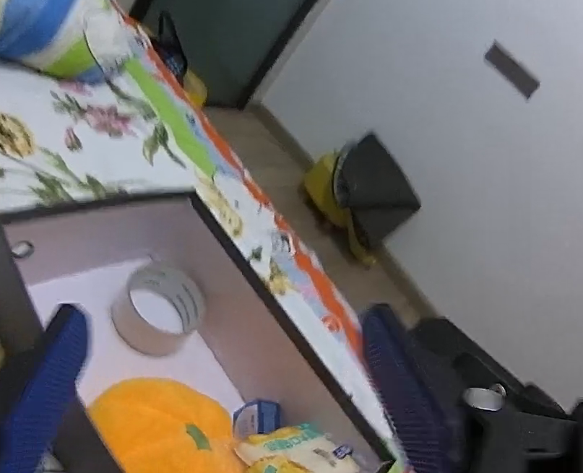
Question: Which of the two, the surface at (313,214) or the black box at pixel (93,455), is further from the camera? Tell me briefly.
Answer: The surface at (313,214).

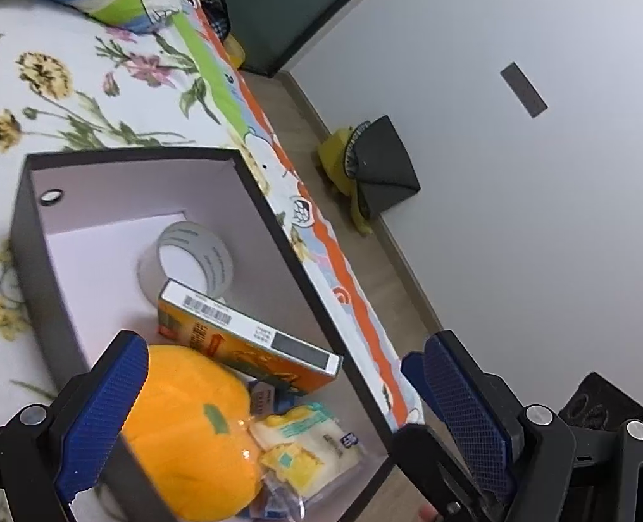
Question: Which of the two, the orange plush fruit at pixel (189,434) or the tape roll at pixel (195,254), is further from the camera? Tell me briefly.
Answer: The tape roll.

